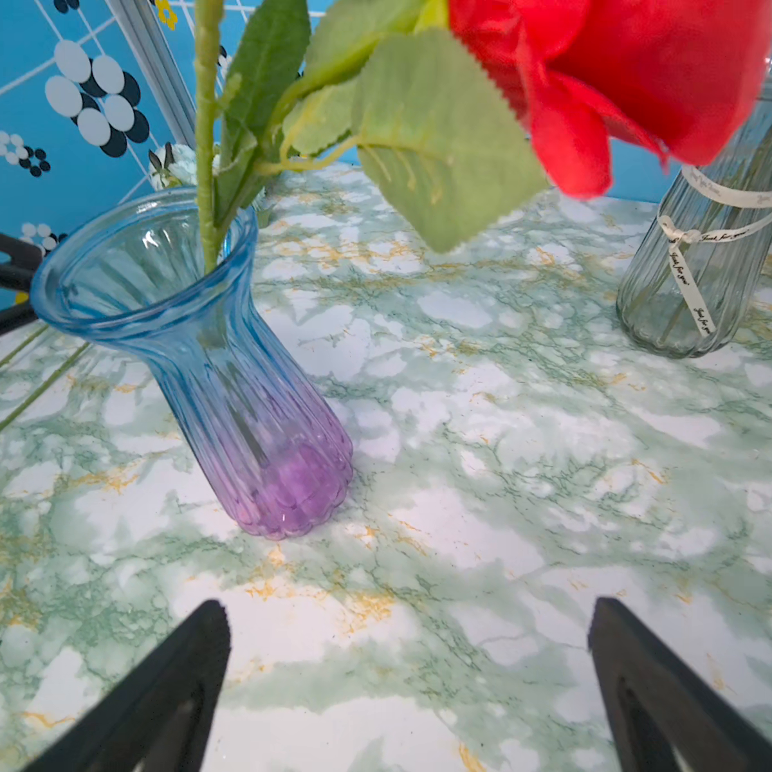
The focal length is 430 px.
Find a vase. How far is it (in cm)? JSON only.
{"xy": [123, 291], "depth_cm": 22.5}
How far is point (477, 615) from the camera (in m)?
0.290
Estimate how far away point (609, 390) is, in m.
0.387
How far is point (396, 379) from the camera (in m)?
0.419
